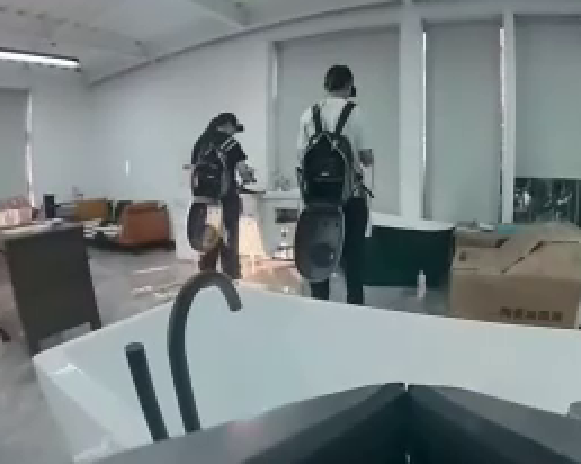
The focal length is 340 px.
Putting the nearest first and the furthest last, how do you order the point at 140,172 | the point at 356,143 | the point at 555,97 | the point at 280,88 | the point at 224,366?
the point at 224,366, the point at 356,143, the point at 555,97, the point at 280,88, the point at 140,172

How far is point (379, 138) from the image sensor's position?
3.602 metres

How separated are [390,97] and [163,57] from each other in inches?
145.33

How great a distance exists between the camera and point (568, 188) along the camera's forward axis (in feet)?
8.615

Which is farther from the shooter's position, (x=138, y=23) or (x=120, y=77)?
(x=120, y=77)

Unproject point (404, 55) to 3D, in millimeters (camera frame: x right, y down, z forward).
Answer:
(1108, -1899, 3218)

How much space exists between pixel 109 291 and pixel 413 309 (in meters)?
3.053

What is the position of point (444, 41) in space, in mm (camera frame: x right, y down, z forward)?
(1528, -2072, 3073)

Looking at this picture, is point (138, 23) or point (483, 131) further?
point (138, 23)

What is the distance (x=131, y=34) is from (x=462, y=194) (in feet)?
16.540

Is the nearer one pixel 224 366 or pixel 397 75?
pixel 224 366

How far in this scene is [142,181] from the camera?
224.10 inches

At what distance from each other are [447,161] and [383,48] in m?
1.461

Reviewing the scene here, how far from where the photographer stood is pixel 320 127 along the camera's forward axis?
203.3cm

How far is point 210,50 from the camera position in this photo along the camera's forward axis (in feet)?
15.056

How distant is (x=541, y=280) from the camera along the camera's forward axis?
1470 millimetres

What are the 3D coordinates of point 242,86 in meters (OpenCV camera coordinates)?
(-0.689, -1.856, 4.368)

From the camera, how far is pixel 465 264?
1.793 metres

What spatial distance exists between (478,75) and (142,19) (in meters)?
4.224

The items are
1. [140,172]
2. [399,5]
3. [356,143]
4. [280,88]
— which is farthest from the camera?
[140,172]

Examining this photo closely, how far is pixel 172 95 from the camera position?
5.069 meters

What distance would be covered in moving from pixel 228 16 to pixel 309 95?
53.63 inches

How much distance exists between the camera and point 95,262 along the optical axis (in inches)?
185.59
